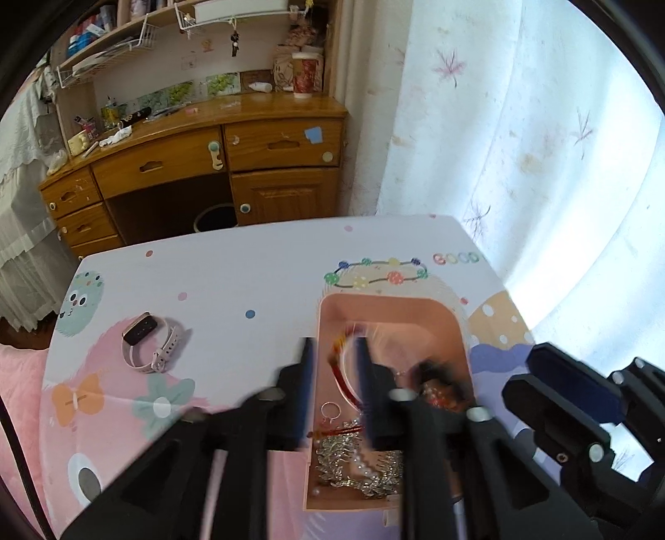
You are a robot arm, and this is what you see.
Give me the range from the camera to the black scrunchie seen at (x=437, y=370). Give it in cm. 21.0 centimetres
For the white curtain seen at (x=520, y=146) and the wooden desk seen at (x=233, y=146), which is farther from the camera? the wooden desk
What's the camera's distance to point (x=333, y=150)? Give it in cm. 67.6 centimetres
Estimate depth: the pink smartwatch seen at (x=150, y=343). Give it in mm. 221 millimetres
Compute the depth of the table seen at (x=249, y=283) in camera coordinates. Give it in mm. 282 millimetres
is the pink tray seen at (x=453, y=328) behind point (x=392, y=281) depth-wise no
